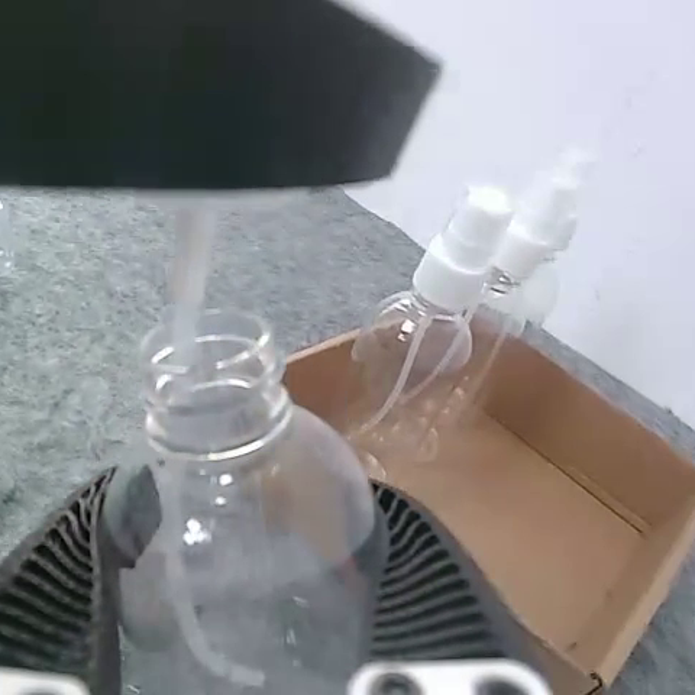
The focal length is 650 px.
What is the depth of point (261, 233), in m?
0.509
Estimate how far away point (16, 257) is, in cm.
38.6
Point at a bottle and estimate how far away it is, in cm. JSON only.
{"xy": [411, 348], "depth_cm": 25.8}
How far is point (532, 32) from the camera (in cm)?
45.6
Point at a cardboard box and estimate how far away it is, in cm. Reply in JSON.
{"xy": [575, 507], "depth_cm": 35.7}
